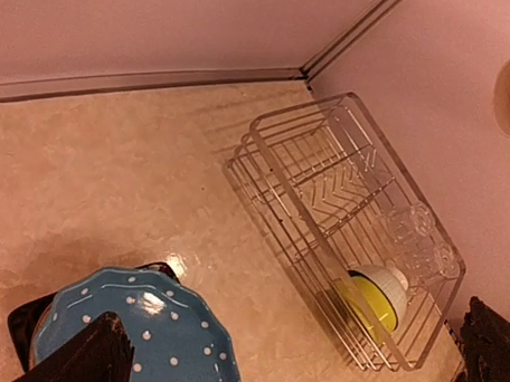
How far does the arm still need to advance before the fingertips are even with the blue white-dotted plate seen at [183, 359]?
0.141 metres.
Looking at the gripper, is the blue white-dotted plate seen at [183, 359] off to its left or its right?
Left.
